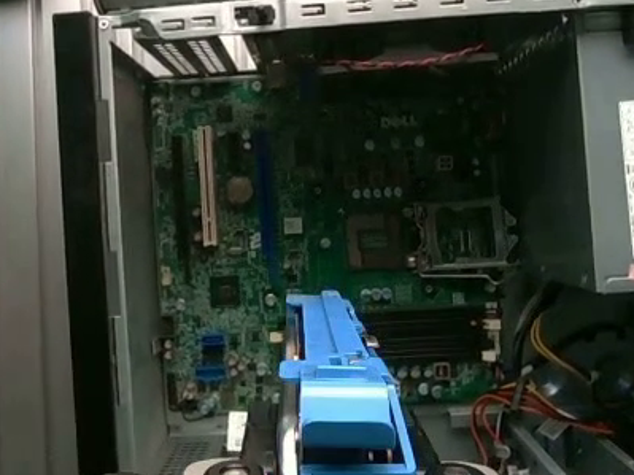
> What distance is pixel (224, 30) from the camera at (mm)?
295 millimetres.
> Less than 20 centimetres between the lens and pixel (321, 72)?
No.
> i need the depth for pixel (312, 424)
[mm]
118 millimetres.
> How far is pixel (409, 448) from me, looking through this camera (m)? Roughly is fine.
0.13 metres.
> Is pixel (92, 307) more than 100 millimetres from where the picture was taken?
Yes.
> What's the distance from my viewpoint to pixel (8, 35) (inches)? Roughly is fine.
18 inches.
